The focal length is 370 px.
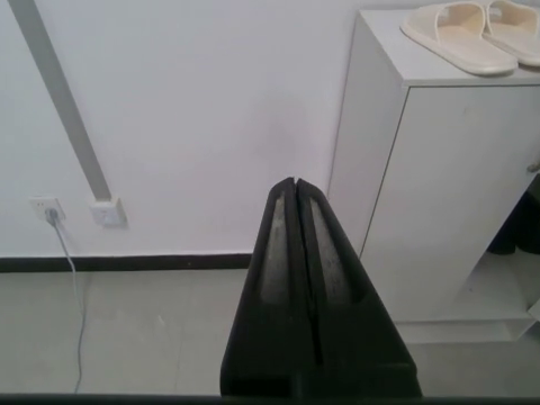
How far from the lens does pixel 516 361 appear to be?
0.87 m

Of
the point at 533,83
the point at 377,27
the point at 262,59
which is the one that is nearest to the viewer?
the point at 533,83

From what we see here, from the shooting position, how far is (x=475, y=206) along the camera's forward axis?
0.54 metres

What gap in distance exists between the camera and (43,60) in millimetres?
586

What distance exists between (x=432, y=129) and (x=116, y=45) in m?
0.50

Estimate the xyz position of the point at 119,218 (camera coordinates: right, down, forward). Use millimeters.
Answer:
(-342, 37, 823)

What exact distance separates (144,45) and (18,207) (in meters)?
0.50

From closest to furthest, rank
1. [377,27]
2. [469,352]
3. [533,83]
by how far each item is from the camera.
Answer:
[533,83], [377,27], [469,352]

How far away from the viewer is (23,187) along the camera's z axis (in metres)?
0.77

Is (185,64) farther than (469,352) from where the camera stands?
No

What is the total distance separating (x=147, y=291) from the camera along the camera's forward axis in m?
0.93

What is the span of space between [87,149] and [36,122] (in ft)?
0.32

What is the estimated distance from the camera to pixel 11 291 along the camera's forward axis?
91.9cm

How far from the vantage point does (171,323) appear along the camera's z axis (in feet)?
2.90

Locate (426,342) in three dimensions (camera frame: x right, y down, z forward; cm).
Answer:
(38.4, 34.4, 89.2)

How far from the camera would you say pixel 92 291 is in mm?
928

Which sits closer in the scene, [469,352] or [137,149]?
[137,149]

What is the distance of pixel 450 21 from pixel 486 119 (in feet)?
0.42

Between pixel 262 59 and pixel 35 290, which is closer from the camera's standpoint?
pixel 262 59

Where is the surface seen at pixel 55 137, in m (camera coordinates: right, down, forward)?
(-0.412, -0.124, 0.692)

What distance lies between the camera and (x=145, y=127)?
2.266 ft

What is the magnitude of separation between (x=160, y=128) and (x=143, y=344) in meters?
0.51

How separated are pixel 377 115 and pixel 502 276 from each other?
632 millimetres
